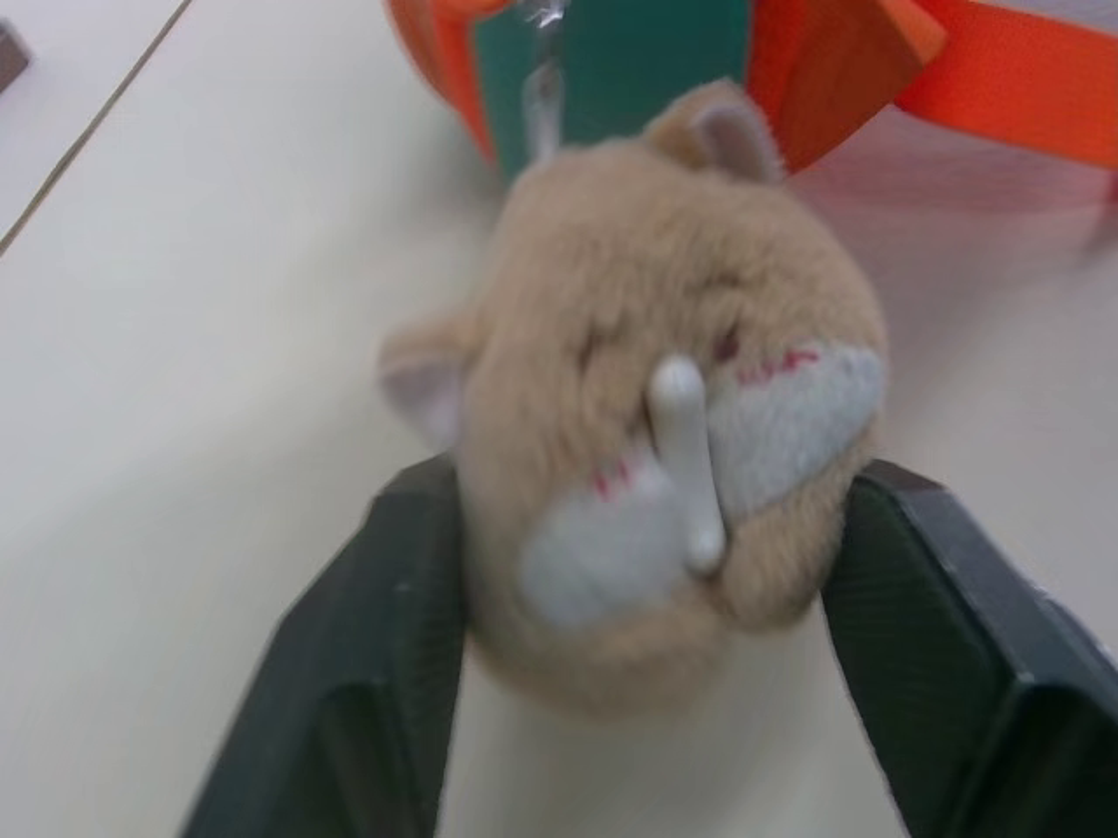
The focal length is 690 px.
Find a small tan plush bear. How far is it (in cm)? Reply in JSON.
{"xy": [654, 409], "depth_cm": 7.8}
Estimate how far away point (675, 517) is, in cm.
7.9
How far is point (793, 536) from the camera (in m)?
0.080
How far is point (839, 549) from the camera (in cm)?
8.4
